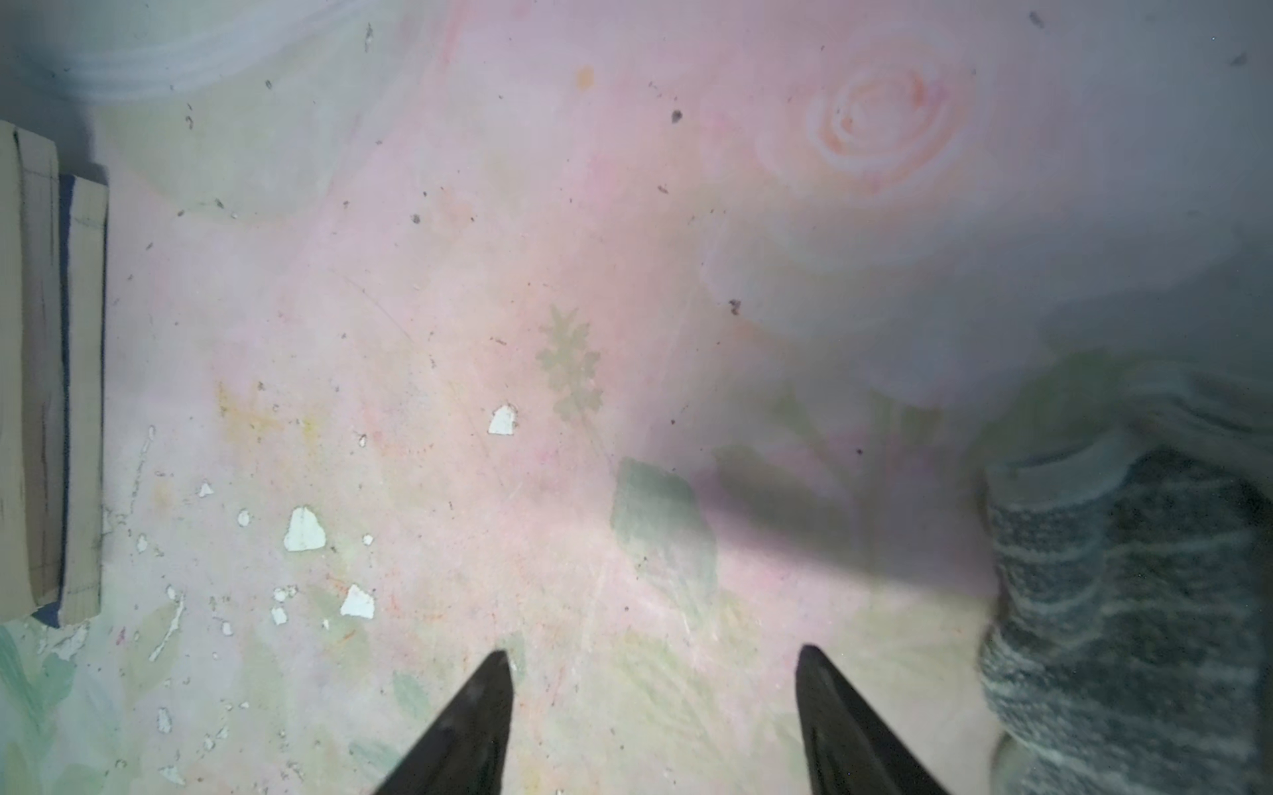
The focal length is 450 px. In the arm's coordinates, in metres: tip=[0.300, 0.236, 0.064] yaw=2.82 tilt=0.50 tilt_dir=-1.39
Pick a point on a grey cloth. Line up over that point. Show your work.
Grey cloth: at (1124, 658)
Going straight down, the gripper lands at: (690, 570)
Gap right in the image ≈ 0.109 m
Gap up in the image ≈ -0.007 m
Image right, in the arm's axes = (cos(yaw), sin(yaw)) = (cos(2.82), sin(2.82)) = (-0.949, 0.316)
Image up, in the arm's axes = (-sin(yaw), cos(yaw)) = (-0.316, -0.949)
Move = gap right · image right + gap up · image up = 0.109 · (-0.949, 0.316) + (-0.007) · (-0.316, -0.949) = (-0.101, 0.041) m
Target = tip + move = (0.300, 0.236) + (-0.101, 0.041) = (0.199, 0.277) m
Distance to move = √((-0.101)² + 0.041²) = 0.109 m
Lined up already (within 0.02 m)? 0.109 ≥ 0.02, so no
